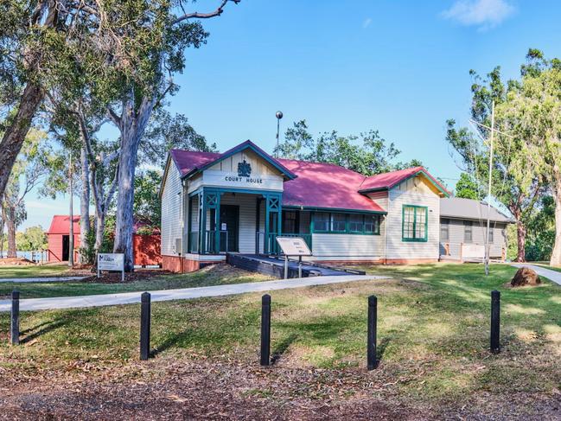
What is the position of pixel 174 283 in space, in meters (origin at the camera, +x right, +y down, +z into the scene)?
(-3.56, 2.46, 17.09)

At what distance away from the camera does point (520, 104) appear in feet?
83.7

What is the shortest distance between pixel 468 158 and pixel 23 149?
38143mm

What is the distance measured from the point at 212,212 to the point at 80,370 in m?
15.9

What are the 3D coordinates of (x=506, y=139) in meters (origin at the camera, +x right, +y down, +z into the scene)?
(12.11, -3.81, 27.40)

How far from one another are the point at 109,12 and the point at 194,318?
8081 mm

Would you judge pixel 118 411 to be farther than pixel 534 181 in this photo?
No

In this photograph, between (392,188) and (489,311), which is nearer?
(489,311)

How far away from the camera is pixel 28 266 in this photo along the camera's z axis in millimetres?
33548

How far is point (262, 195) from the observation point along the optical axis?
75.1 ft

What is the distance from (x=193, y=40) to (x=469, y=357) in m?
16.3

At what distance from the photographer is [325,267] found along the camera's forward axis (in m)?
17.5

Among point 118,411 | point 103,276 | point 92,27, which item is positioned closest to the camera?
point 118,411

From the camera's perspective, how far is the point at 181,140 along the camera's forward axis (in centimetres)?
3852

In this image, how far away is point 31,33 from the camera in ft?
40.4

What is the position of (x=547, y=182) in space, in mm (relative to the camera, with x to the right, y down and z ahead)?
(14621, -1513, 27935)

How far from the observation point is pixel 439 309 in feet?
35.5

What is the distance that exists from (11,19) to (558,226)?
26039 mm

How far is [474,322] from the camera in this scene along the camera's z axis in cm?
1002

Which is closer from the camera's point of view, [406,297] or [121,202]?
[406,297]

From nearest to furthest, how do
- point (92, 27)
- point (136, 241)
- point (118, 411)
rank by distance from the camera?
point (118, 411), point (92, 27), point (136, 241)

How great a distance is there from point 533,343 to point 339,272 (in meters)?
7.62

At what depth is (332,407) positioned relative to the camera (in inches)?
250
